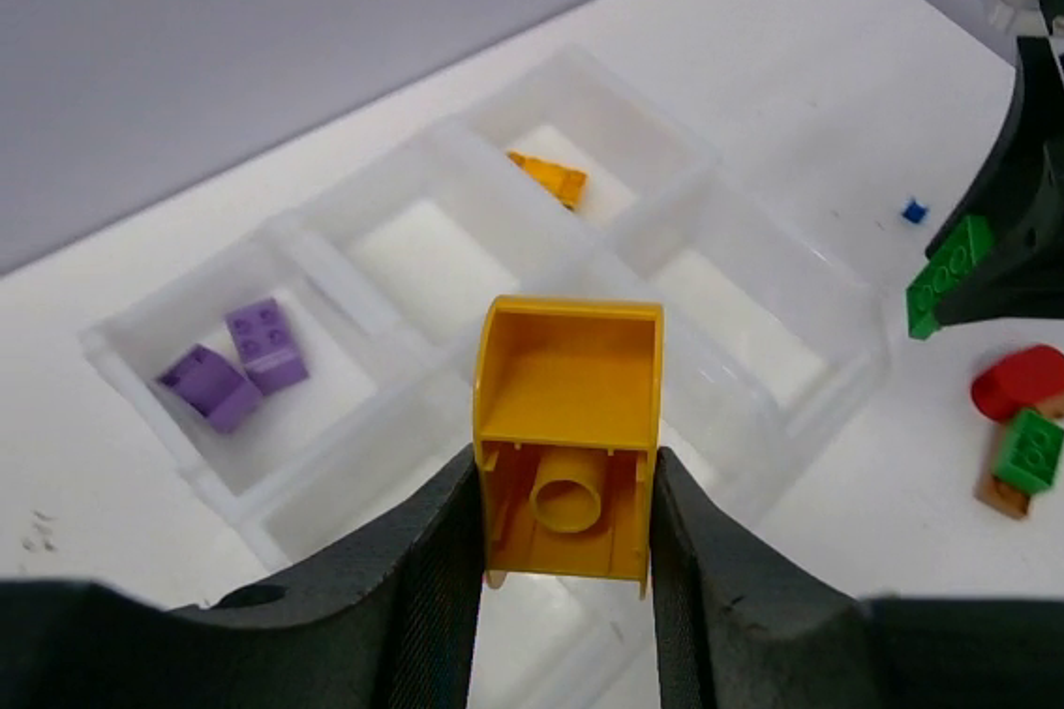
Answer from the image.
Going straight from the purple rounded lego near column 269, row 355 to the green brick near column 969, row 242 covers 39.1 cm.
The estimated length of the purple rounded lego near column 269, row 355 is 5.7 cm.
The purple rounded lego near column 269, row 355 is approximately 3.1 cm in width.
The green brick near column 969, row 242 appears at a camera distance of 34.6 cm.
